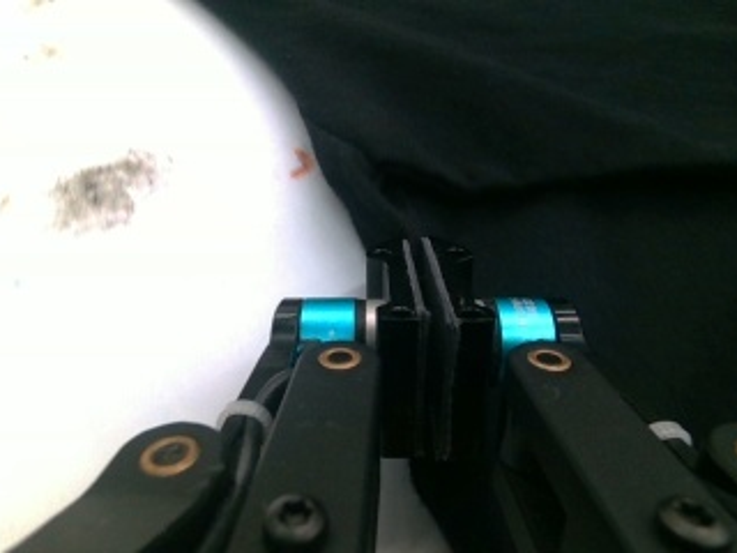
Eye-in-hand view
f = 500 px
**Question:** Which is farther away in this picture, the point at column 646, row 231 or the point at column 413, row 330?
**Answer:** point at column 646, row 231

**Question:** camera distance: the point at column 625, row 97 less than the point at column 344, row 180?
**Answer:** no

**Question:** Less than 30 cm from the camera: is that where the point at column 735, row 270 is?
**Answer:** yes

